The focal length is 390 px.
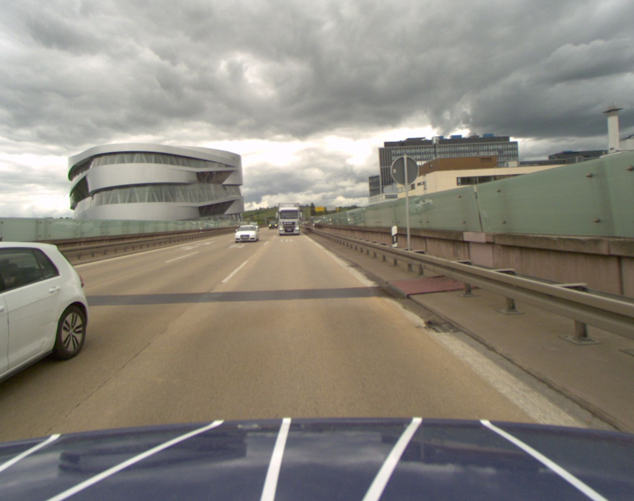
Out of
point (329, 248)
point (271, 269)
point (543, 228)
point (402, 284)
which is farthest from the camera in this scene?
point (329, 248)

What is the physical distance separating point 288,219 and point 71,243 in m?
27.6

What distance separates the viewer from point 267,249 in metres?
23.6

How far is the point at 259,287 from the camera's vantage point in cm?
994

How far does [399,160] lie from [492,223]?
9.67ft

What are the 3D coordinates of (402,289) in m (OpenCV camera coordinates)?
(1.79, 0.82, 8.56)

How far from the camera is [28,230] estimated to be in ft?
50.8

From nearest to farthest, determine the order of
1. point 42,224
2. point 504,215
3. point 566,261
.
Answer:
1. point 566,261
2. point 504,215
3. point 42,224

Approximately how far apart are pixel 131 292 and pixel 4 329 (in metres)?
6.65

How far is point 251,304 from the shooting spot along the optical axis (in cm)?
790

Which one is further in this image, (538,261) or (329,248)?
(329,248)

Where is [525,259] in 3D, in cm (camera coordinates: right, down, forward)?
(350, 13, 691)

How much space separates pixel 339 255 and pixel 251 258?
13.5ft

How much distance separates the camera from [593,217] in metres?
5.38

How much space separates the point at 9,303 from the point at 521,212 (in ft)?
24.3

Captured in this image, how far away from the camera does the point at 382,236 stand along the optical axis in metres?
17.1

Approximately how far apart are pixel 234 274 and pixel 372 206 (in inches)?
325

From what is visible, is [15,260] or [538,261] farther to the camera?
[538,261]

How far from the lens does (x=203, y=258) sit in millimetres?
18434

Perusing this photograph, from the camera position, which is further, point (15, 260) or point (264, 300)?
point (264, 300)

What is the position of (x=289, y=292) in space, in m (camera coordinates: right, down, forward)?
(-0.72, 0.98, 9.29)

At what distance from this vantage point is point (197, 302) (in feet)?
26.8

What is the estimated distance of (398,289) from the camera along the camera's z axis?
28.3 ft
